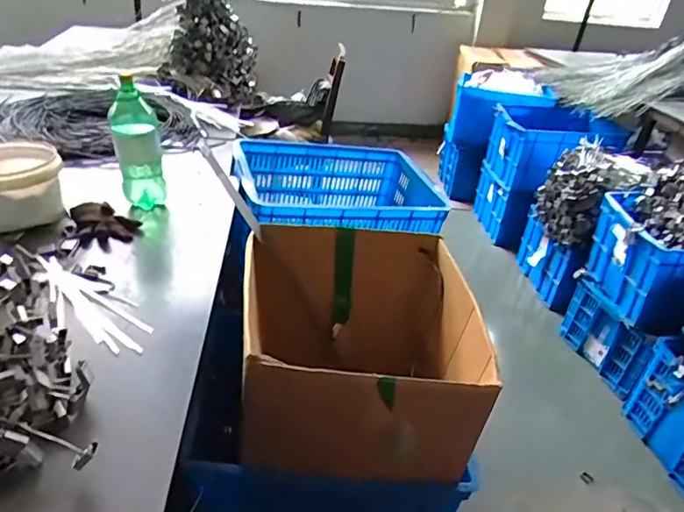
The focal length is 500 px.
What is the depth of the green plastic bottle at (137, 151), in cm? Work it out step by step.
Edge pixels: (123, 75), (152, 209)
Real span ≈ 33.0 cm
Span in the image = √((152 − 123)² + (209 − 75)²) = 137 px
Depth = focal length × real span / span in the image = 500 × 33.0 / 137 = 120.4 cm
